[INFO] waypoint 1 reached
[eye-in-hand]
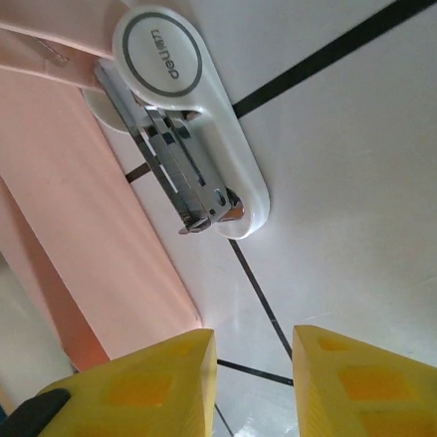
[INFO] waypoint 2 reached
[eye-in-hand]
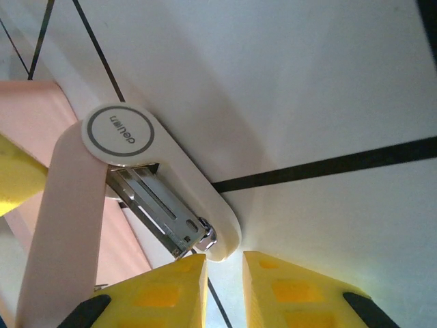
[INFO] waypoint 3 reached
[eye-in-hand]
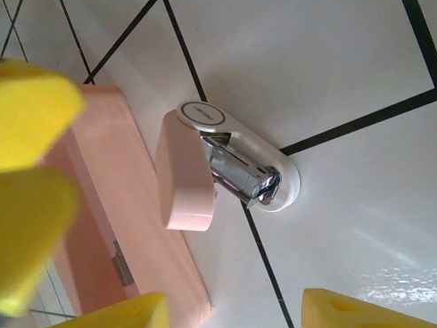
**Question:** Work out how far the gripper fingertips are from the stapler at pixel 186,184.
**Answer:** ~4.8 centimetres

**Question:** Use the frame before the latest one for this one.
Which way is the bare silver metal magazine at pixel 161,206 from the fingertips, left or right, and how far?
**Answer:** Left 2.1 centimetres

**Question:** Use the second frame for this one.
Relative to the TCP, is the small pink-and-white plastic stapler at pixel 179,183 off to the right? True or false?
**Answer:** False

